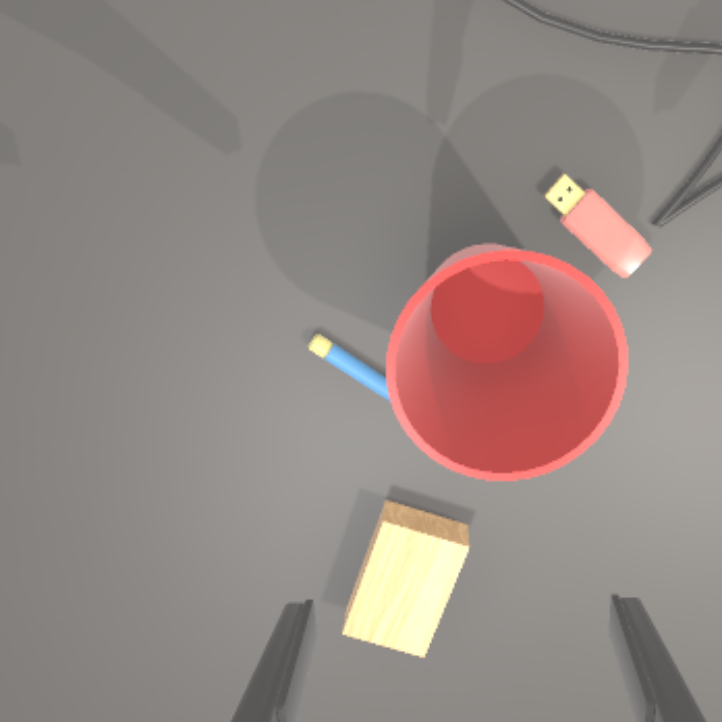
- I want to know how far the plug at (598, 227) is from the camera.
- 311 mm
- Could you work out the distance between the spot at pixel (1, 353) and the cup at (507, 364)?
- 229 mm
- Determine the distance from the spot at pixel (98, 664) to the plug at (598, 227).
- 337 mm
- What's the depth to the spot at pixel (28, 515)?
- 386 mm
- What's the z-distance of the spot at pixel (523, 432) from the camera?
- 279 mm
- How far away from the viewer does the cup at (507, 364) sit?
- 334 mm
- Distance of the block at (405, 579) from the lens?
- 355 mm
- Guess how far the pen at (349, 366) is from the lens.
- 340 mm
